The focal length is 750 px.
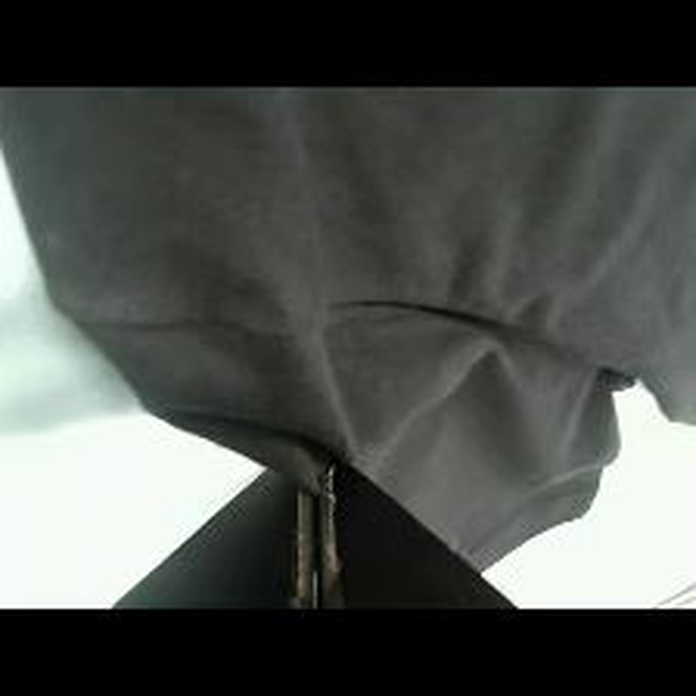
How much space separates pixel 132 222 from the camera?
13.1cm

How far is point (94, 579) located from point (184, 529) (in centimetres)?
2.4

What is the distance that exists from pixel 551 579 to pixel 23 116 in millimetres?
336

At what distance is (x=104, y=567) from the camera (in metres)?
0.176

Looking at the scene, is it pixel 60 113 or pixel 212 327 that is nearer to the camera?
pixel 60 113

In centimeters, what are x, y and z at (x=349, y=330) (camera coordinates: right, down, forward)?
(0.6, -0.7, 18.6)

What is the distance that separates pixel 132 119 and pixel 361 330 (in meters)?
0.084

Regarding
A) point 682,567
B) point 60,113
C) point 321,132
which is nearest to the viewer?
point 60,113

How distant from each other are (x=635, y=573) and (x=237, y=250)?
40.0 centimetres

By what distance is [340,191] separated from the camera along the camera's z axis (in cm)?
16.3

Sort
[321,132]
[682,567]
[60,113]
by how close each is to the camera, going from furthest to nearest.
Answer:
[682,567] > [321,132] > [60,113]

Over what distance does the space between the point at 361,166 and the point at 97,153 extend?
0.060 metres

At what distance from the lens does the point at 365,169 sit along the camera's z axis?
162mm

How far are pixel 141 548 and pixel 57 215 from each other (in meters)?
0.089

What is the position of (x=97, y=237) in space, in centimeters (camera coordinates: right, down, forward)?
(-3.9, -2.1, 13.0)

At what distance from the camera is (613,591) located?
0.446m

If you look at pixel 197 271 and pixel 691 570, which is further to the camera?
pixel 691 570

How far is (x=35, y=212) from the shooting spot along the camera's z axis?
0.122 meters

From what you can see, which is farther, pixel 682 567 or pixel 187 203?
pixel 682 567

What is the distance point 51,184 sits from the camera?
12.1 centimetres

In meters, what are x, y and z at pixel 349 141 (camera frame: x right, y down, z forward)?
(0.005, -0.046, 0.156)

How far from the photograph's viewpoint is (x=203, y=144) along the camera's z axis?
5.14 inches

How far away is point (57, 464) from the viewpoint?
0.503 ft
